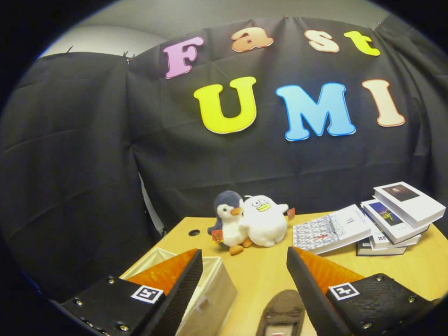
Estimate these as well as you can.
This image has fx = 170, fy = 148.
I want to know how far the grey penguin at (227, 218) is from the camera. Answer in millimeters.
About 562 mm.
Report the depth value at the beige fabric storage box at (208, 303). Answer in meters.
I'd say 0.246 m.
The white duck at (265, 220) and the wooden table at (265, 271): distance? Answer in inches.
It comes to 7.6 in.
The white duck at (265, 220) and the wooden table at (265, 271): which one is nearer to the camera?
Closer: the wooden table
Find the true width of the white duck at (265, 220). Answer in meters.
Probably around 0.160 m.
